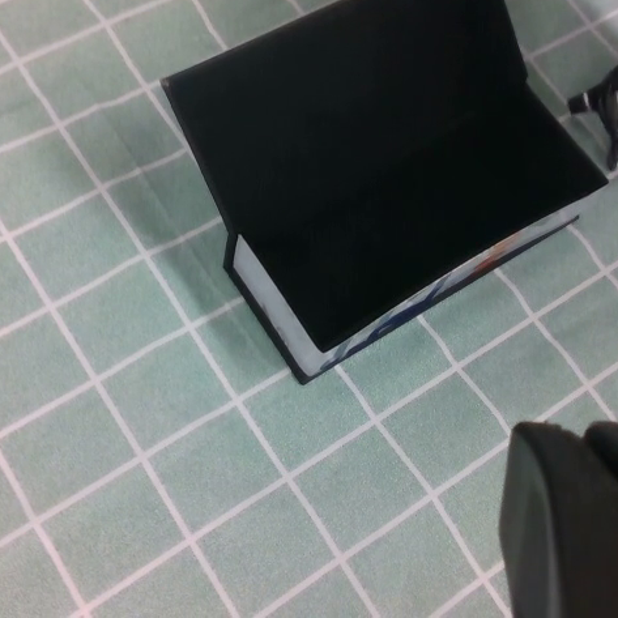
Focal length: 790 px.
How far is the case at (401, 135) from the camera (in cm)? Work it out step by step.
Actual size ≈ 15.6 cm
Opposite edges: (228, 235), (525, 65)
Apparent size = √((525 - 228)² + (235 - 65)²) = 342 px
Distance from the camera = focal length · actual size / apparent size = 790 · 15.6 / 342 = 36.0 cm
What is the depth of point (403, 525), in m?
0.325
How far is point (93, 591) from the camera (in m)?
0.305
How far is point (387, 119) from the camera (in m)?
0.339
